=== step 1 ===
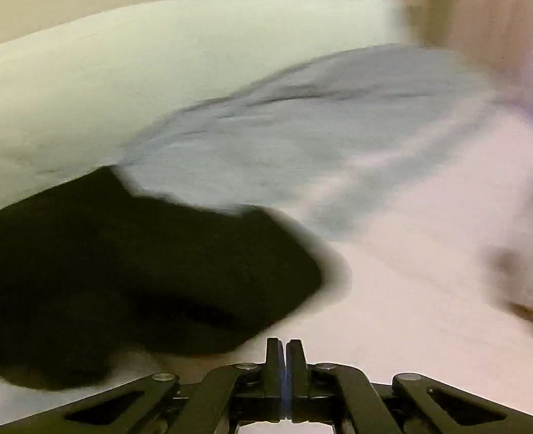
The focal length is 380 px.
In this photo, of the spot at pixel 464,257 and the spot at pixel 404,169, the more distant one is the spot at pixel 404,169.
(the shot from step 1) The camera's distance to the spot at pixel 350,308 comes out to 43.8 centimetres.
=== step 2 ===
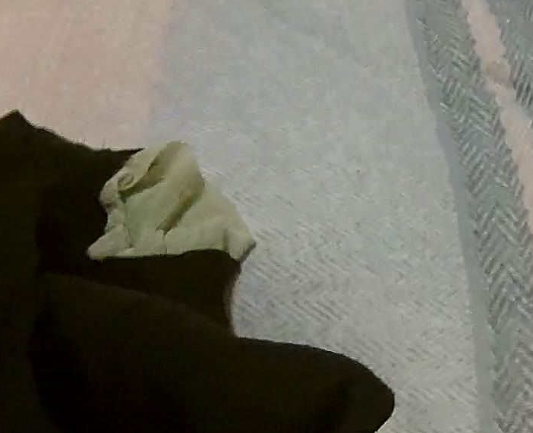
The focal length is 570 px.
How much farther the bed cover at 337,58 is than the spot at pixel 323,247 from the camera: 10.4 centimetres.
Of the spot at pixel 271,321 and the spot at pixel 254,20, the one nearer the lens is the spot at pixel 271,321.
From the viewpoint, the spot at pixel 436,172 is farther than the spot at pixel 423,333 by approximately 6.7 centimetres.
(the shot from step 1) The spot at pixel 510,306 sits 47.5 centimetres from the camera.
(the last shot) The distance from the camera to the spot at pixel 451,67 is 44.0 centimetres.
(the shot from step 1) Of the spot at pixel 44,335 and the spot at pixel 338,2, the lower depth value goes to the spot at pixel 44,335.
